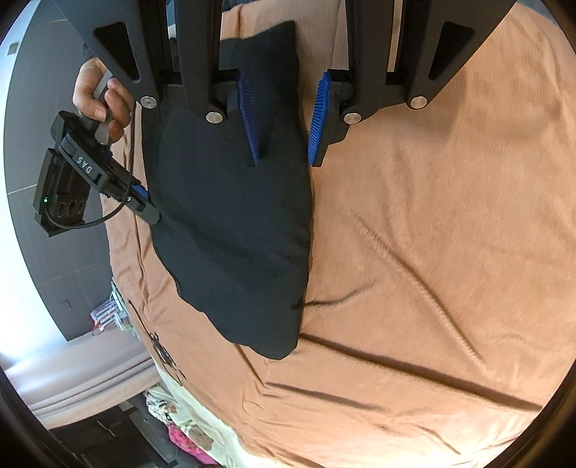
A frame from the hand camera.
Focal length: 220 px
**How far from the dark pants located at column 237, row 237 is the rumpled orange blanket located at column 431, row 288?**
My estimate is 0.131 m.

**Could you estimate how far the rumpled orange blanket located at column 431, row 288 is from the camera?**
Roughly 0.107 m from the viewpoint.

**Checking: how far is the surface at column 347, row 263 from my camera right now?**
Around 0.139 m.

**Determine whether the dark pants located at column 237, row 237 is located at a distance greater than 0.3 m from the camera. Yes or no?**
no

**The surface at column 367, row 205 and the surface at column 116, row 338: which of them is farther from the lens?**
It would be the surface at column 116, row 338.

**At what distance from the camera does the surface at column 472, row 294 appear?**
It's roughly 0.090 m from the lens.

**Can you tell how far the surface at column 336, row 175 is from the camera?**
It's roughly 0.128 m from the lens.

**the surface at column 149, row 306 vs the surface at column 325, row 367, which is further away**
I'd go with the surface at column 149, row 306.

